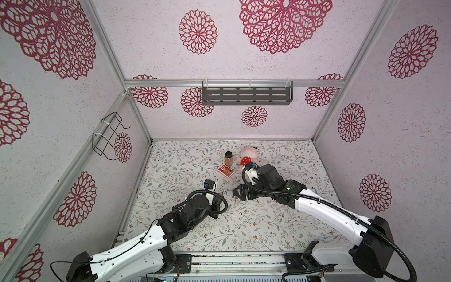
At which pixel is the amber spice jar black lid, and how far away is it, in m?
(228, 157), 1.023 m
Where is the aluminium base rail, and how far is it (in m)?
(250, 265), 0.757 m
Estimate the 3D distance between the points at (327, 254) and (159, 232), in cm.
54.3
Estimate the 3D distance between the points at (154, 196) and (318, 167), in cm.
99.0
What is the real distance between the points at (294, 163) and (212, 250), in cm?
69.8
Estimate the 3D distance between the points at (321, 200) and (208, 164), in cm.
71.2
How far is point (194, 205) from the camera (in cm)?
54.2
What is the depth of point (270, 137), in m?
1.281
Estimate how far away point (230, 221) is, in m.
0.875
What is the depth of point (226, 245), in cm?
80.3
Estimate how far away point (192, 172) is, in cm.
106.4
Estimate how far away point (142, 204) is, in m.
0.931
